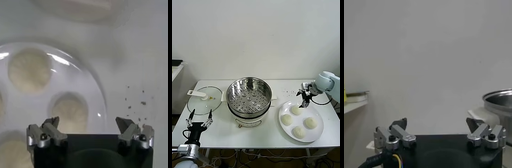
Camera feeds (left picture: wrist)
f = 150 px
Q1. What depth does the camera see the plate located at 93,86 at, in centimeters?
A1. Around 32.5cm

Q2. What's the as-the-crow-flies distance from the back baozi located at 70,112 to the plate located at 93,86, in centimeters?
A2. Around 7.4cm

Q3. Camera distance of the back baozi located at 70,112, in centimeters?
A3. Around 31.9cm

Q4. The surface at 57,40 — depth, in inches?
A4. Around 13.1in

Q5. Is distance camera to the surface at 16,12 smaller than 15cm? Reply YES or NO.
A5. NO

